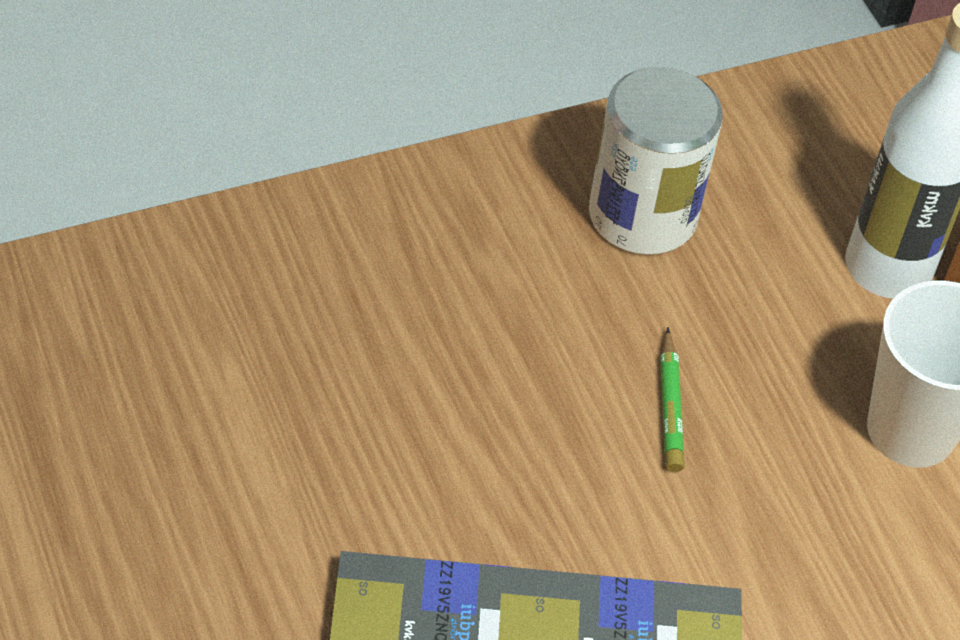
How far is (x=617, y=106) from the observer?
4.541 ft

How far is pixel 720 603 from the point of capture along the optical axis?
1283 mm

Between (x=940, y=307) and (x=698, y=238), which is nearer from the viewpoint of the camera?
(x=940, y=307)

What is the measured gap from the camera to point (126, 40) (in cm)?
275.5

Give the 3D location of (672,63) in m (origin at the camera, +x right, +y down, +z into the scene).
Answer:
(0.247, -0.329, 2.802)

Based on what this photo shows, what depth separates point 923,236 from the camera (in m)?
1.397

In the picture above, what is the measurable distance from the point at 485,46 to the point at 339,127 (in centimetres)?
23.6

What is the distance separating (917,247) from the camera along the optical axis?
1.406 metres

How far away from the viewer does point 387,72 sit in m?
2.755

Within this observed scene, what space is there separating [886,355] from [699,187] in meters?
0.184

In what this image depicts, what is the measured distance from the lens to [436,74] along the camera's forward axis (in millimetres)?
2759

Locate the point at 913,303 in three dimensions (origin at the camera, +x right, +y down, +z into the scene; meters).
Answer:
(0.264, -0.010, 1.333)

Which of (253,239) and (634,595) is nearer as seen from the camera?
(634,595)

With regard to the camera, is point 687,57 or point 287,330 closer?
point 287,330

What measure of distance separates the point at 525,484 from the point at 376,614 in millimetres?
136

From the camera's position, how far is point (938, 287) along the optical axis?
132.8cm

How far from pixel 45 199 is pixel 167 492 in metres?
1.338

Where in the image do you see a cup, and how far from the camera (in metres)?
[908,398], 1.306 metres
